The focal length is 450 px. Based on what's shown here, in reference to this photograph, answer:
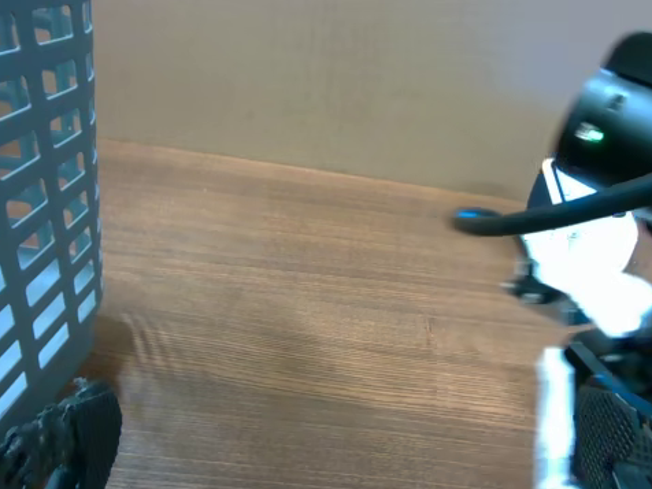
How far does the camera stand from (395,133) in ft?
1.92

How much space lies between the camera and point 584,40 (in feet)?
1.63

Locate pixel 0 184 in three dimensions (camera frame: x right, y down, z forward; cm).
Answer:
(-12.9, -2.4, 18.2)

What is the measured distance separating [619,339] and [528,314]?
0.21 m

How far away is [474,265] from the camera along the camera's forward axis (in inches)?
18.18

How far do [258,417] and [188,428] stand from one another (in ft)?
0.14

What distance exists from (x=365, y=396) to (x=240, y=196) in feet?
1.01

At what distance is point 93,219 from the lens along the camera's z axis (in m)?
0.27

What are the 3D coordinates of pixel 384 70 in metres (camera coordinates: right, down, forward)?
(0.073, -0.215, 0.546)

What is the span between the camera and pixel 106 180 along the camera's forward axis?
540 mm

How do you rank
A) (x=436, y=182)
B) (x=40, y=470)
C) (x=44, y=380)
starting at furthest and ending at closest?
(x=436, y=182), (x=44, y=380), (x=40, y=470)

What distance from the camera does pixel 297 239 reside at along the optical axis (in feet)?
1.54

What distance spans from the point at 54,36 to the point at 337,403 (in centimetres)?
25.7

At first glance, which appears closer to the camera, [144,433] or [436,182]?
[144,433]

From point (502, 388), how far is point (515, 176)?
0.36 meters

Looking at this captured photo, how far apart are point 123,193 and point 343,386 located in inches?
13.85

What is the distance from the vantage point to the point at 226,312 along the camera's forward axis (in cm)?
36.6

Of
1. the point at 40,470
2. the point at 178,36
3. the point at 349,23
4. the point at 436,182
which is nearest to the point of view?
the point at 40,470

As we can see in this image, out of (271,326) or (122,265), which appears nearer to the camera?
(271,326)

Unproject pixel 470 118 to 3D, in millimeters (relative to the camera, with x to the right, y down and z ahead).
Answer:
(187, -162, 563)

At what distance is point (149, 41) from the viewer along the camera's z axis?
566mm

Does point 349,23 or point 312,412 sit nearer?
point 312,412

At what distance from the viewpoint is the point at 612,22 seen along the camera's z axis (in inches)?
19.06
